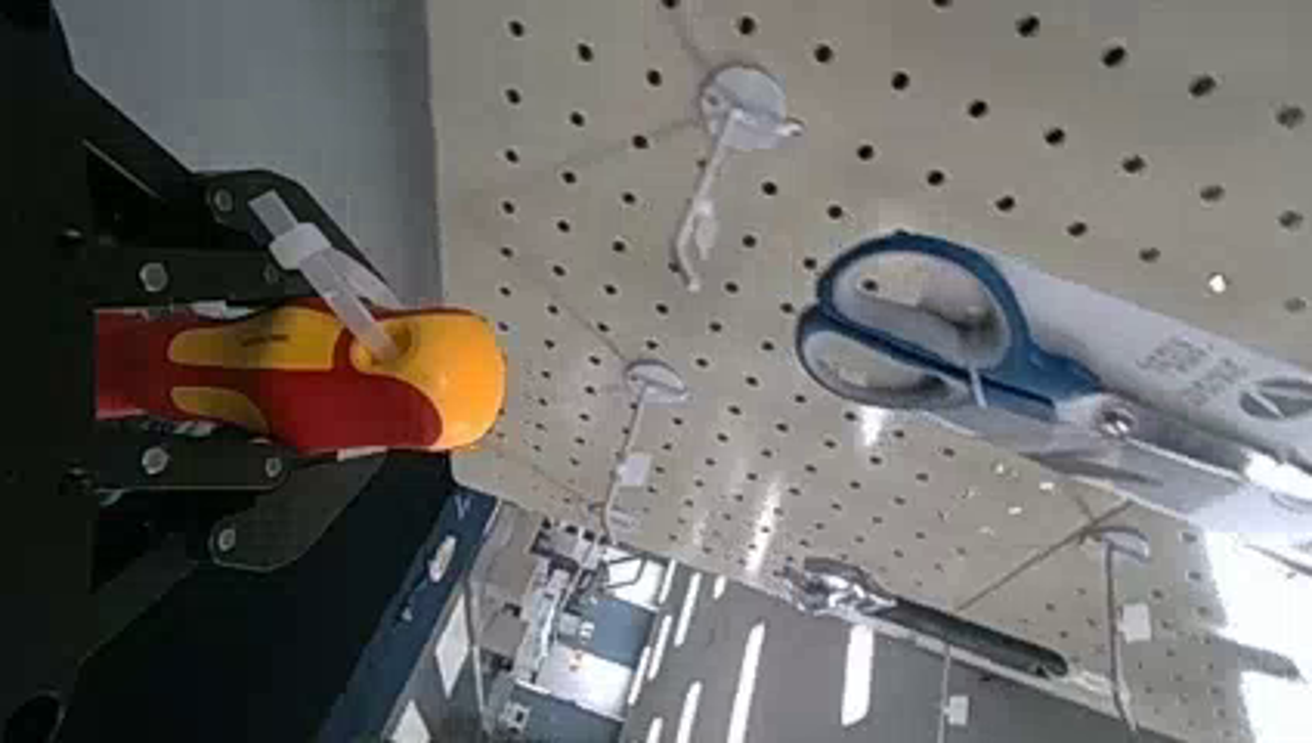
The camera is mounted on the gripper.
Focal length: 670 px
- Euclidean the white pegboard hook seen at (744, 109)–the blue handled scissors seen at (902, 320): 10.8 cm
